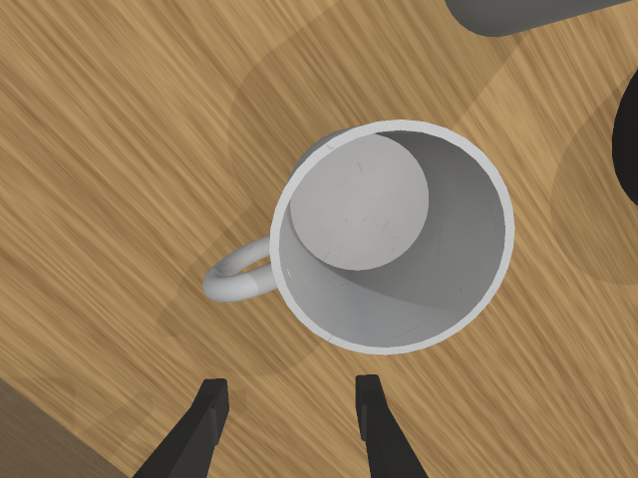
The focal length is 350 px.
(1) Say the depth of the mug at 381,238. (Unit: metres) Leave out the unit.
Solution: 0.189
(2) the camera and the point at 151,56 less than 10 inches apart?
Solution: Yes.
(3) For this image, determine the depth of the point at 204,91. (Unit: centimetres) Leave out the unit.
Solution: 16.9
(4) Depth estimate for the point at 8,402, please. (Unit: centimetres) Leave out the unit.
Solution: 129.0
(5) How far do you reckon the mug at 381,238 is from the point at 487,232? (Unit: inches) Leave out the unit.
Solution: 2.8
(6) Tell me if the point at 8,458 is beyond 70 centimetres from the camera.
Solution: Yes.
